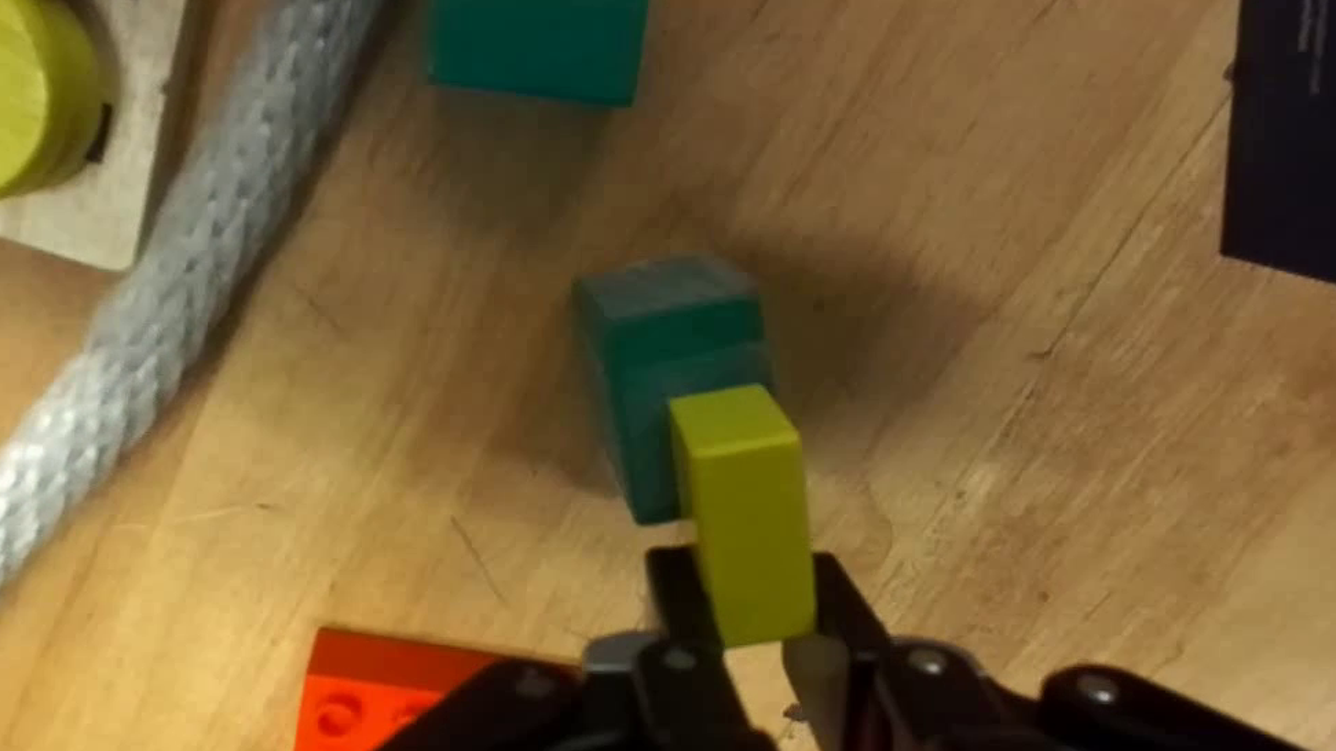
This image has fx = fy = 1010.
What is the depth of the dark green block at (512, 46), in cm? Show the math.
Physical size ≈ 3.3 cm
Edge pixels: (429, 46), (641, 46)
Size in the image = 641 - 429 = 212 px
Depth = focal length × physical size / size in the image = 1010 × 3.3 / 212 = 15.7 cm
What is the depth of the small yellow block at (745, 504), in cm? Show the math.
Physical size ≈ 3.9 cm
Edge pixels: (729, 389), (765, 640)
Size in the image = √((765 - 729)² + (640 - 389)²) = 254 px
Depth = focal length × physical size / size in the image = 1010 × 3.9 / 254 = 15.5 cm
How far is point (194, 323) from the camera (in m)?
0.183
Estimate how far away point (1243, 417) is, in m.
0.220
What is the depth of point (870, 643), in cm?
13.6
